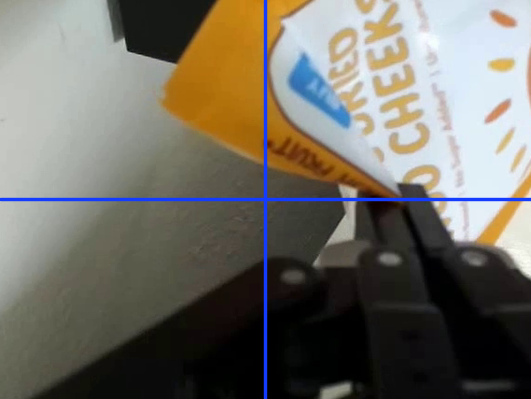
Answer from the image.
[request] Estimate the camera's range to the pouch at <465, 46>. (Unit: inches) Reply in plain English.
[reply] The depth of the pouch at <465, 46> is 6.1 inches.
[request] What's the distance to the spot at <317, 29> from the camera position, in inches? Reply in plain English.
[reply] The distance from the camera to the spot at <317, 29> comes out to 5.3 inches.
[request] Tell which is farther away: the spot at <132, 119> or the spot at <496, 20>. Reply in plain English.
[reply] Looking at the spot at <132, 119> and the spot at <496, 20>, the one further back is the spot at <132, 119>.
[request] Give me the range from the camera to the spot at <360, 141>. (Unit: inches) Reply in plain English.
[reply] From the lens, the spot at <360, 141> is about 5.8 inches away.
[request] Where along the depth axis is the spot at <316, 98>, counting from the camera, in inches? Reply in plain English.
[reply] The distance between the lens and the spot at <316, 98> is 5.4 inches.
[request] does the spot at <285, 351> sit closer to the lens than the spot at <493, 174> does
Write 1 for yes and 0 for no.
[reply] 1
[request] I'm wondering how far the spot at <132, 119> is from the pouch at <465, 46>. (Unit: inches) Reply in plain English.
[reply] The segment joining the pouch at <465, 46> and the spot at <132, 119> has a length of 12.7 inches.
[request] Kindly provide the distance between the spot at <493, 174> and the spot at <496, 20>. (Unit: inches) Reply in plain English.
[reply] The distance from the spot at <493, 174> to the spot at <496, 20> is 1.5 inches.
